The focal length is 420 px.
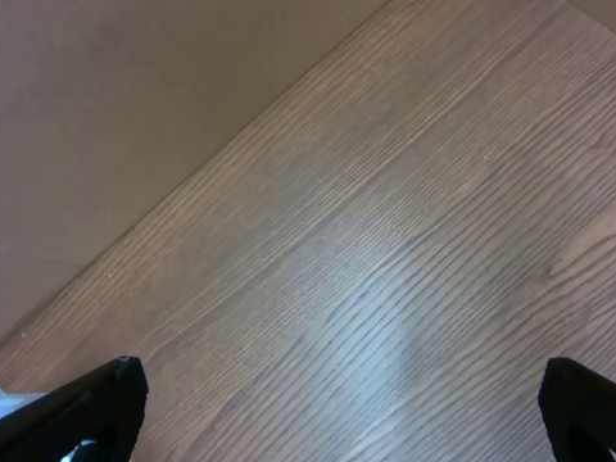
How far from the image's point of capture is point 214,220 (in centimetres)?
53.3

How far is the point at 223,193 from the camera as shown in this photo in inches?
21.19

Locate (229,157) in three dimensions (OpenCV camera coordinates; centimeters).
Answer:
(-10.1, -9.6, 54.9)

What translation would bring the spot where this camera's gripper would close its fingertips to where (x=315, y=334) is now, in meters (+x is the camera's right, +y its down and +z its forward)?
(0.002, 0.081, 0.371)

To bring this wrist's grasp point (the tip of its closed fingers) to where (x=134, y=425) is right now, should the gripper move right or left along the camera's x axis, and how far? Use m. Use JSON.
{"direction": "left", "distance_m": 0.046}

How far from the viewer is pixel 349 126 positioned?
0.514 metres

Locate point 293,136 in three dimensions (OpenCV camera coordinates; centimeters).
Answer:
(-1.8, -12.0, 53.1)

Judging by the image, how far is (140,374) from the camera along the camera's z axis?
98mm

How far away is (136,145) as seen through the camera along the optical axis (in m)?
0.464

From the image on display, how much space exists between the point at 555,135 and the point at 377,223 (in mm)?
222

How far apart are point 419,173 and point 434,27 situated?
0.198 meters

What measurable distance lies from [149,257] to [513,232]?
439 millimetres

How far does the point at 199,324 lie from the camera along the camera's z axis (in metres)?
0.506

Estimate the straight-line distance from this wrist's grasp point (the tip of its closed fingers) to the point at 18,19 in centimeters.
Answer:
34.8

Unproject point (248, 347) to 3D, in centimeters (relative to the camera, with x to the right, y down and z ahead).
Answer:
(-6.7, 13.3, 48.3)

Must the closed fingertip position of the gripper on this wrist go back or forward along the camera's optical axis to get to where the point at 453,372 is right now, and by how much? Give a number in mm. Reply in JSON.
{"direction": "forward", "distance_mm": 324}

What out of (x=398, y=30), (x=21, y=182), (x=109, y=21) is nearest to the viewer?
(x=109, y=21)

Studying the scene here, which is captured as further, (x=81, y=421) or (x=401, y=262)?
(x=401, y=262)

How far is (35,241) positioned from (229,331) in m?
0.234

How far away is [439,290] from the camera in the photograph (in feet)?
1.445

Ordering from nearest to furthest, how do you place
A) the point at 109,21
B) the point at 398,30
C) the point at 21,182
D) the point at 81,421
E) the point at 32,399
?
the point at 81,421, the point at 109,21, the point at 21,182, the point at 32,399, the point at 398,30

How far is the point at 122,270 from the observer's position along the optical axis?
551mm

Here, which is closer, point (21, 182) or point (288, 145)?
point (21, 182)

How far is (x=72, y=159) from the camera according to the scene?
0.425 meters

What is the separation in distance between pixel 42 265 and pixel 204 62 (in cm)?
30.9

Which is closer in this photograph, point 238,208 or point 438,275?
point 438,275

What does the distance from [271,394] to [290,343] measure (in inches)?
2.32
